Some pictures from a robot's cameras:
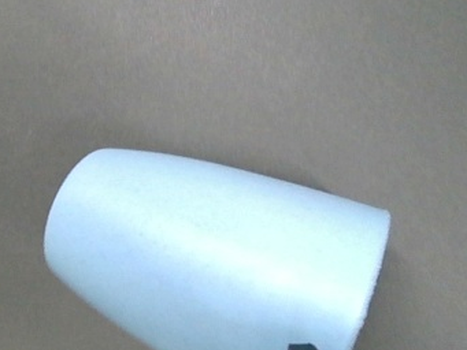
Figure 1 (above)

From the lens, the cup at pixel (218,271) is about 6.5 inches away.
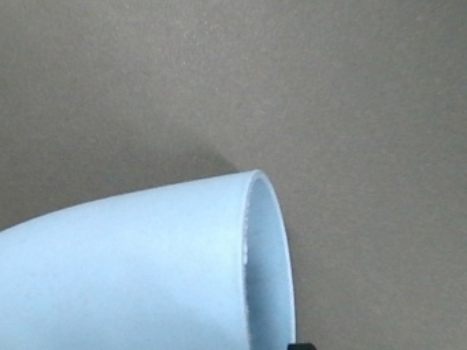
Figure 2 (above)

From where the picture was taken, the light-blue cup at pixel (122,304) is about 5.8 inches away.
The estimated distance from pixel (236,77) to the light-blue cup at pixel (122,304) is 4.4 inches.
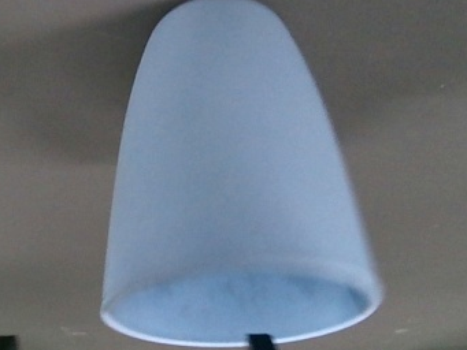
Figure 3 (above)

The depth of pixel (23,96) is 8.5 inches.
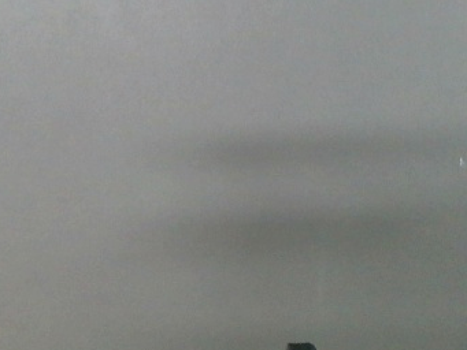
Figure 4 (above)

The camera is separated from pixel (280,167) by 21.4 inches.
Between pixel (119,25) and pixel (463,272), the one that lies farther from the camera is pixel (463,272).
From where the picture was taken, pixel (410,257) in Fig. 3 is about 15.6 inches away.
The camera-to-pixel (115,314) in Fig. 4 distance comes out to 22.6 inches.
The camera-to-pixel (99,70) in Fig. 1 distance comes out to 9.3 inches.
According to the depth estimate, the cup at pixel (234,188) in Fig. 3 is 5.2 inches from the camera.
